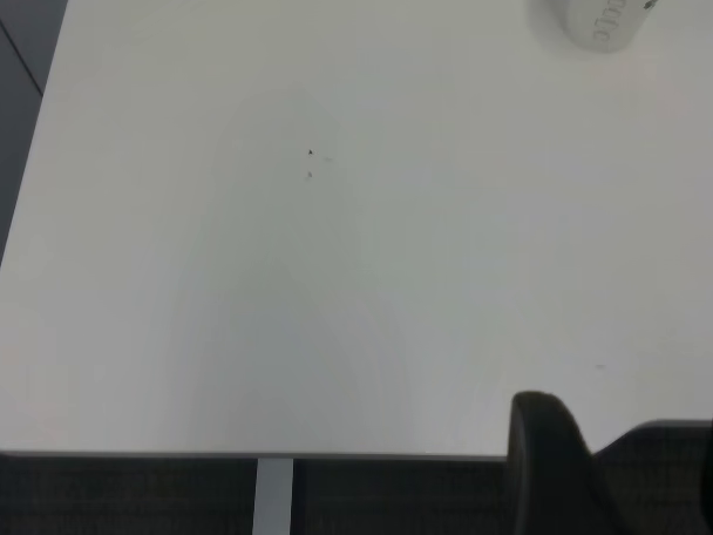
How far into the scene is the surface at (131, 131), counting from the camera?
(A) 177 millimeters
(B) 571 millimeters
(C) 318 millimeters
B
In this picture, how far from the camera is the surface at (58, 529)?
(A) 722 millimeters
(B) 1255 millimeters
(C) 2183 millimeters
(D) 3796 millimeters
B
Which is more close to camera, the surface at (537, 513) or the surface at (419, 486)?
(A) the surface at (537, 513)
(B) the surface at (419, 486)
A
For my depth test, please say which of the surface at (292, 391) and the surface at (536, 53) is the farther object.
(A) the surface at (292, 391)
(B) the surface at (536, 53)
B
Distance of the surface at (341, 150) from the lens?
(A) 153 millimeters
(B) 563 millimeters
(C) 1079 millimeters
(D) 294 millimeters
B
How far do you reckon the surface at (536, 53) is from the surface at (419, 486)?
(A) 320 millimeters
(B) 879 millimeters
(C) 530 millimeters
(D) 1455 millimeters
B
